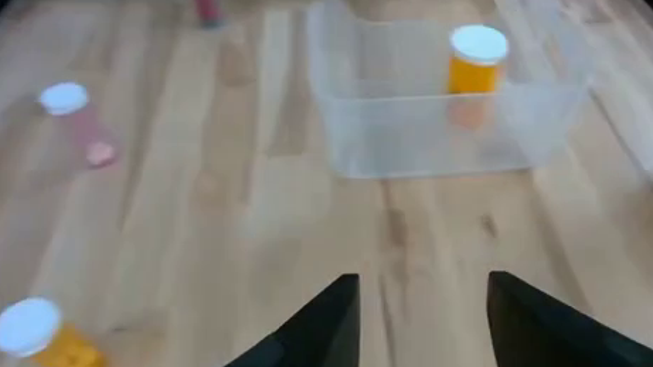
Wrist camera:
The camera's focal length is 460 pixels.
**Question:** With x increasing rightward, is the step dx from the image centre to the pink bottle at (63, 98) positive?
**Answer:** no

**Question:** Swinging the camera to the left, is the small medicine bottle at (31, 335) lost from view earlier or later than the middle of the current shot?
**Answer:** later

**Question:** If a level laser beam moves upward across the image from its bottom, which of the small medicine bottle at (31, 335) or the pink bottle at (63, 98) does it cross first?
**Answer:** the small medicine bottle

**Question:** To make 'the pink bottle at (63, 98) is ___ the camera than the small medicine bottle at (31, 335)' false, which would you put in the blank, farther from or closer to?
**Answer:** closer to

